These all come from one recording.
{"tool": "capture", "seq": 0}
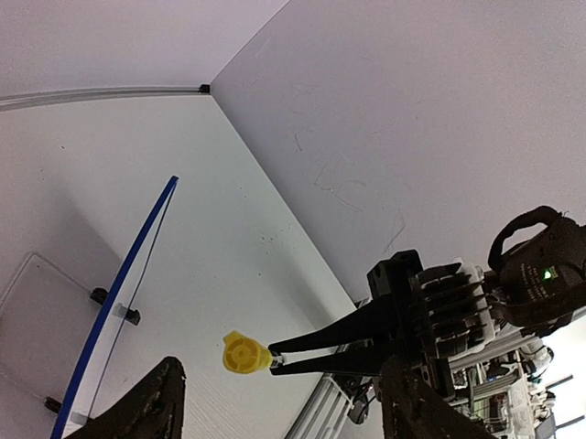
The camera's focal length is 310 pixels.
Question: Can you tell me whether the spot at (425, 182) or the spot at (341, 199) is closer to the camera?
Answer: The spot at (425, 182).

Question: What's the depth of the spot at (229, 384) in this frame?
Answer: 427 mm.

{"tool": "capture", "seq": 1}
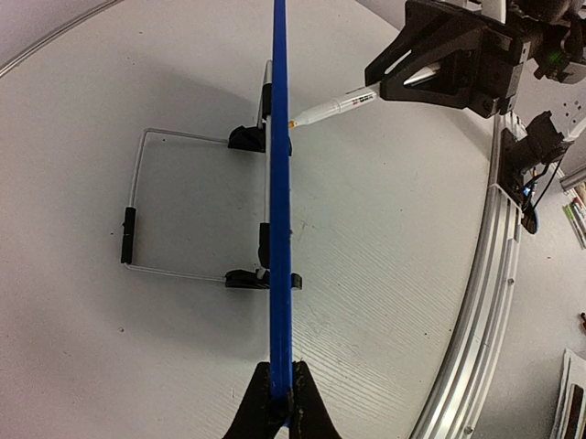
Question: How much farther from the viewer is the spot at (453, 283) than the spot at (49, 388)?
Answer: 185 mm.

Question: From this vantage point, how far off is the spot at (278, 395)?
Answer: 72 mm.

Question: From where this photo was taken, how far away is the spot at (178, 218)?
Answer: 302 mm.

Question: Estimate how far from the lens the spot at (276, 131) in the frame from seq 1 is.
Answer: 103 mm.

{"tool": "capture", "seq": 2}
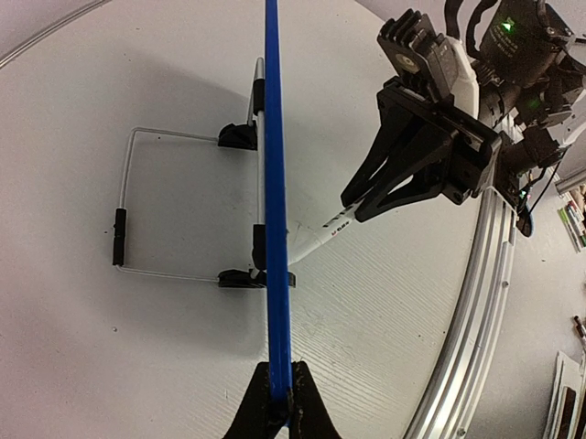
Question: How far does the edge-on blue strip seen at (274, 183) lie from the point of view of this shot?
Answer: 92 mm.

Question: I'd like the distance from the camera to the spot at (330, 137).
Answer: 405 mm.

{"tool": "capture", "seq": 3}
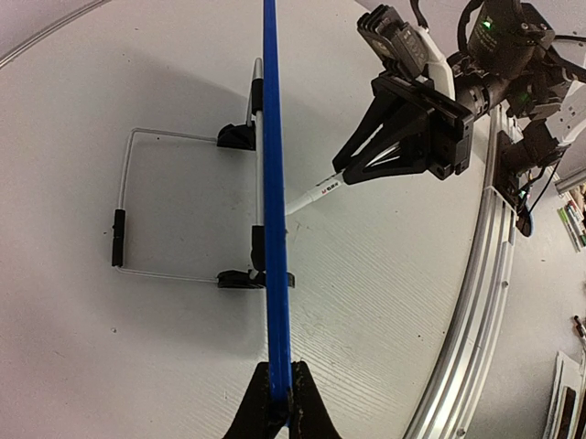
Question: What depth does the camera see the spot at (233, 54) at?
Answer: 407 mm.

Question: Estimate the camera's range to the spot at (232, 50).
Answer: 409 mm.

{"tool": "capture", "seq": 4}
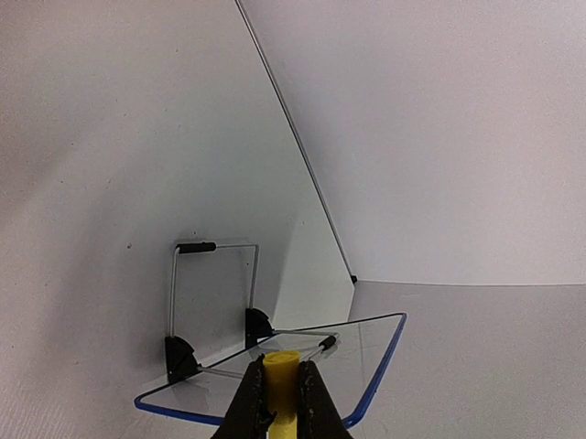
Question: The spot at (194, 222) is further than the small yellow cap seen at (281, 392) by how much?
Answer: 261 mm.

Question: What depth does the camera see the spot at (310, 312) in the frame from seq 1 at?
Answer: 309 mm.

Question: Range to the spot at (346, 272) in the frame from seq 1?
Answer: 339 mm.

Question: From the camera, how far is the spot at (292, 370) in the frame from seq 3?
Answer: 83 mm.

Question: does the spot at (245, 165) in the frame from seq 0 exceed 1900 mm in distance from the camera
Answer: No.

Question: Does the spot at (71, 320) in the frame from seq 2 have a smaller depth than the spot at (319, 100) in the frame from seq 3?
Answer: Yes.

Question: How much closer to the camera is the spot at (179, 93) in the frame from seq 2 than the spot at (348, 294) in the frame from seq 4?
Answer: 589 mm.

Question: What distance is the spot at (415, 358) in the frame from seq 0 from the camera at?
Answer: 160 mm.

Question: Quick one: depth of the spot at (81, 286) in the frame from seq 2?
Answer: 242 mm.

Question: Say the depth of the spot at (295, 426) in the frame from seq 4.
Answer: 88 mm.

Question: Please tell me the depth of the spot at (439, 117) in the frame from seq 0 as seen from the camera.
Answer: 602 mm.

